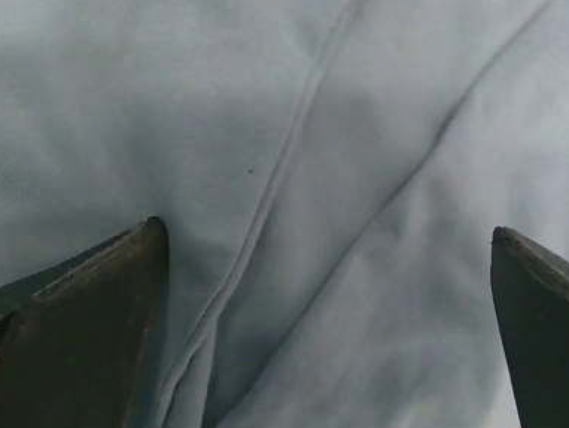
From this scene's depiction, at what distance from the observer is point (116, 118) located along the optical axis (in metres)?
0.149

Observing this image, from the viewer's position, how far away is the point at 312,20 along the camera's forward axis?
0.527 feet

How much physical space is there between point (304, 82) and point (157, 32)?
0.042m

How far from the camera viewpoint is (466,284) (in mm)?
199

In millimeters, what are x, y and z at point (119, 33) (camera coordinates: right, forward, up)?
(-40, 145, 44)

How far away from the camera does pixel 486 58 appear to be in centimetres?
18.6

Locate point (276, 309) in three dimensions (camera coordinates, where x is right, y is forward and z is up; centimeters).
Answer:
(-0.2, 17.6, -2.8)

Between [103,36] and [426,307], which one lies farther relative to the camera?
[426,307]

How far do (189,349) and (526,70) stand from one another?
5.57 inches

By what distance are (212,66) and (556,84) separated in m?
0.125

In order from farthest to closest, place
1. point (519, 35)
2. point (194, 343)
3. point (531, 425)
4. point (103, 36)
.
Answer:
1. point (519, 35)
2. point (194, 343)
3. point (103, 36)
4. point (531, 425)

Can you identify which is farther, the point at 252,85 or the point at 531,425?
the point at 252,85

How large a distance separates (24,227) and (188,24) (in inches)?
2.50

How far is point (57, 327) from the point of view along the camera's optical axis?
0.103m

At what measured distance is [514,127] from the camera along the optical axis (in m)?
0.194

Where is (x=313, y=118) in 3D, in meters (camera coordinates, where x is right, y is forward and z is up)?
(0.009, 0.167, 0.028)

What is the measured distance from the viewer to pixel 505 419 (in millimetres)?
220

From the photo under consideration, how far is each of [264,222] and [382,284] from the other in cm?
4.6

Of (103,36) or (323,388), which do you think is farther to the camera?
(323,388)

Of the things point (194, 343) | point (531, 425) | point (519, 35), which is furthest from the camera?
point (519, 35)

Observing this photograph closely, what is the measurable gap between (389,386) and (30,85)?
140 millimetres

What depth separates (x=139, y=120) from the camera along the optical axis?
151 mm

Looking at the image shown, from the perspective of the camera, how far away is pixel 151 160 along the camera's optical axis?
154mm
